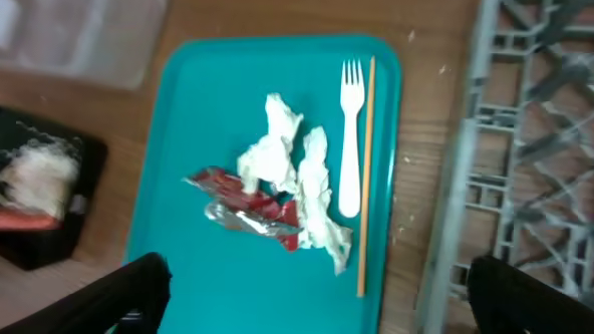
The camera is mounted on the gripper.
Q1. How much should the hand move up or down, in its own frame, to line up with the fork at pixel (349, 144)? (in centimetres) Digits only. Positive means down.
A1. 6.0

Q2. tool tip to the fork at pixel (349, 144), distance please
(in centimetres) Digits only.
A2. 24.3

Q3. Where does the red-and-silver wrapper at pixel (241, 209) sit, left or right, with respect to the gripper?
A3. left

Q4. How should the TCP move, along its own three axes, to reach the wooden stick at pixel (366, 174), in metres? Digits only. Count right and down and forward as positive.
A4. 0.047, 0.084, 0.215

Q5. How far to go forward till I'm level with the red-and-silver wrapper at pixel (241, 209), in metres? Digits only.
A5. 0.182

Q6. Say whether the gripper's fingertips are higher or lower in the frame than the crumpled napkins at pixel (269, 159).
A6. lower

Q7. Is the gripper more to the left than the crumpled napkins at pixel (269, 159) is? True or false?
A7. false

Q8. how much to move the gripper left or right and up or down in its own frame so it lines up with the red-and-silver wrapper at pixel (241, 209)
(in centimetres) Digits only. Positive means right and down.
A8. -7.3, 10.3

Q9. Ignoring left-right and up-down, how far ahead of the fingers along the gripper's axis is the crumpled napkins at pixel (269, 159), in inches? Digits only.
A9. 8.5

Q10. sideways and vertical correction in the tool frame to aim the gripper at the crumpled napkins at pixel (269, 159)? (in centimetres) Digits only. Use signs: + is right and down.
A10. -4.9, 6.8

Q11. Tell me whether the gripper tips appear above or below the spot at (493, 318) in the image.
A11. above

